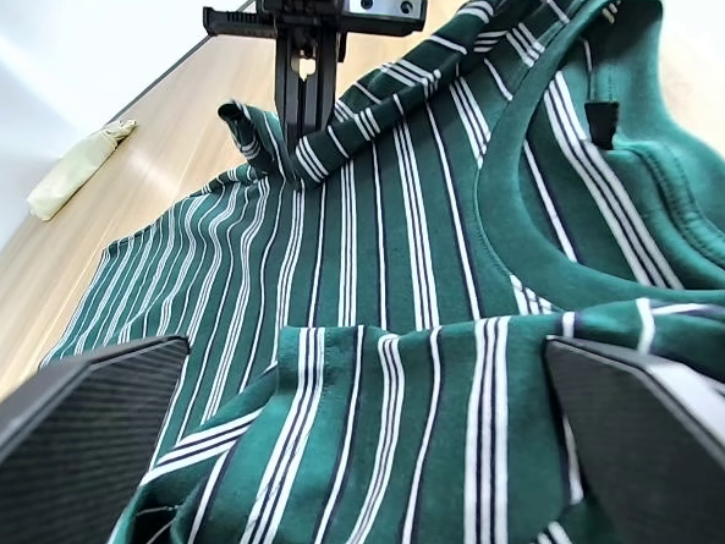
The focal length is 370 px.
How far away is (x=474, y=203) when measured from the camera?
169 mm

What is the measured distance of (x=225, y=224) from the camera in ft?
0.92

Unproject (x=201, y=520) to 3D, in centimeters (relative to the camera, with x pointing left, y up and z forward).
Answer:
(5.5, -8.5, 12.0)

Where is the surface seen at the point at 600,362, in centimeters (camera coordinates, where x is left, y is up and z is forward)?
(-4.6, -1.7, 7.0)

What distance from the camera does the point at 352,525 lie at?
107mm

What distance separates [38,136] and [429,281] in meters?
0.96

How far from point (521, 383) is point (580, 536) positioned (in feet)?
0.12

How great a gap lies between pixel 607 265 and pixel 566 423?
5.9 centimetres

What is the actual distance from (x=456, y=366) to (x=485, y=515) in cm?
4.1

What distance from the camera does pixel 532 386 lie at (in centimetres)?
10.0

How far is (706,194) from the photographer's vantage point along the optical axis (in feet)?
0.39

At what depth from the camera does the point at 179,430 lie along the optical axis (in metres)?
0.18

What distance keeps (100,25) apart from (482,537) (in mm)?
972

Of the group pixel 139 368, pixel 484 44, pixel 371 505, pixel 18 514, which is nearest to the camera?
pixel 18 514

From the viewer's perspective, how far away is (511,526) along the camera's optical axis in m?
0.09

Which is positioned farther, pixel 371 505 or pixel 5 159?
pixel 5 159

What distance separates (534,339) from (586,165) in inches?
3.16

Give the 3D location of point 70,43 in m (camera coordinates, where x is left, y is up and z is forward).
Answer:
(0.560, 0.437, 0.735)

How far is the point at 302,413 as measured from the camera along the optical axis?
13.4cm

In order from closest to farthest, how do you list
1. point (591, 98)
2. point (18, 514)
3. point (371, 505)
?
point (18, 514), point (371, 505), point (591, 98)

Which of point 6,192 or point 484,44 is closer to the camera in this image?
point 484,44

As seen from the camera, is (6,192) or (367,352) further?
(6,192)

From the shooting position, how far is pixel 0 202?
0.70 m
